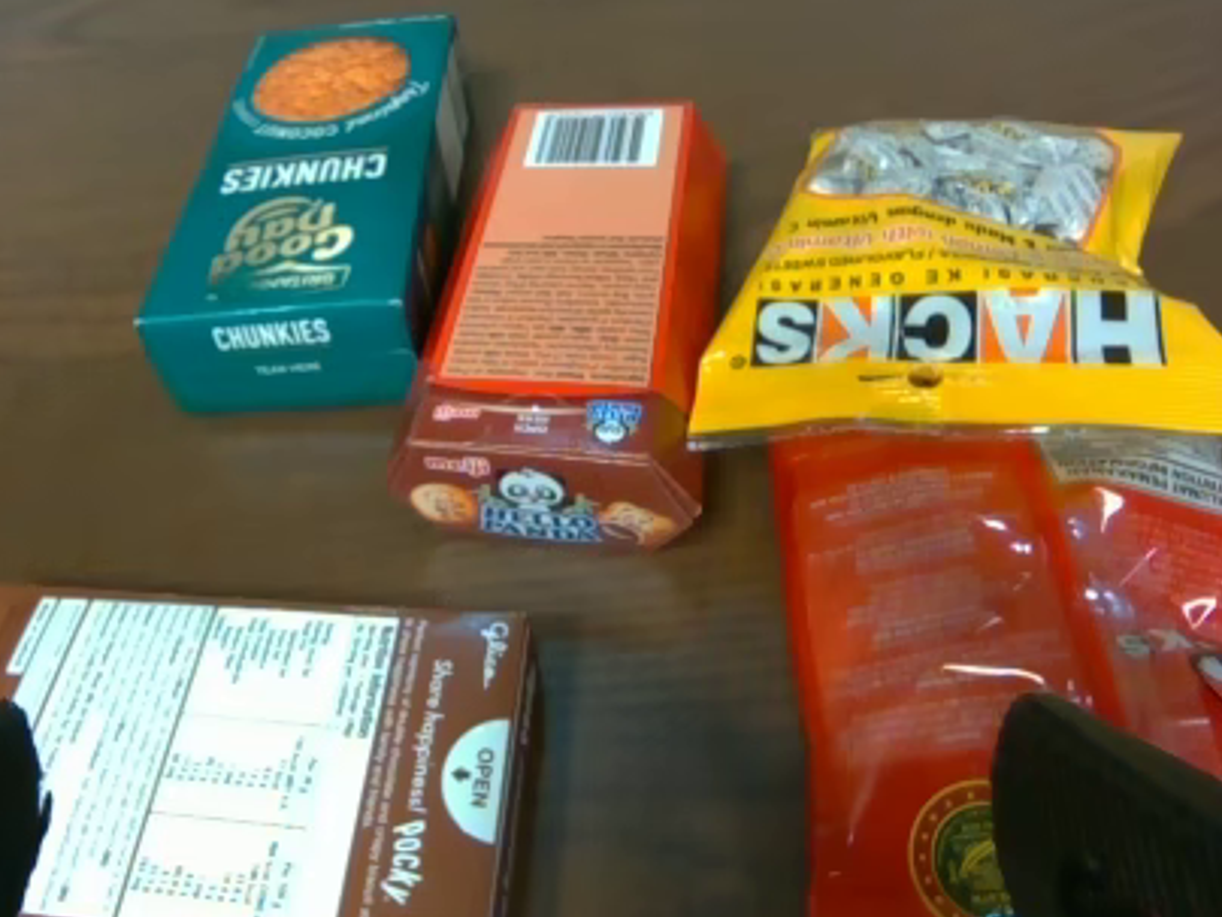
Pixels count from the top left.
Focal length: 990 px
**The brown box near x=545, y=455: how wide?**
Side to side, the width of the brown box near x=545, y=455 is about 7.0 cm.

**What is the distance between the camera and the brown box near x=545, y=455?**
The camera sees the brown box near x=545, y=455 at a depth of 23.2 cm.

